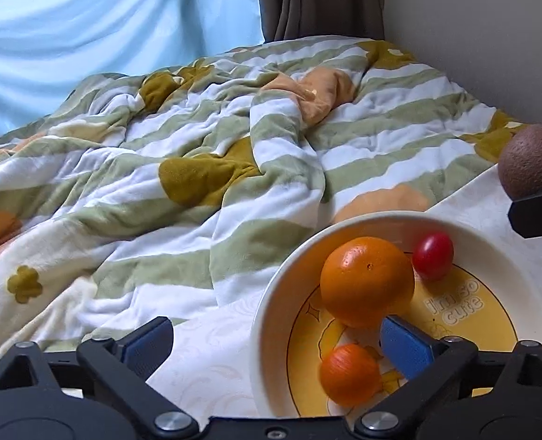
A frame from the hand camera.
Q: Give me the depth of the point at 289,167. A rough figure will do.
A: 52 centimetres
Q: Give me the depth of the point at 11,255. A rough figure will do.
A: 49 centimetres
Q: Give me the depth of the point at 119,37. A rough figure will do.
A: 107 centimetres
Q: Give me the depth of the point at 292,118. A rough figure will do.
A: 65 centimetres
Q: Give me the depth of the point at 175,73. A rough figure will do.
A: 100 centimetres
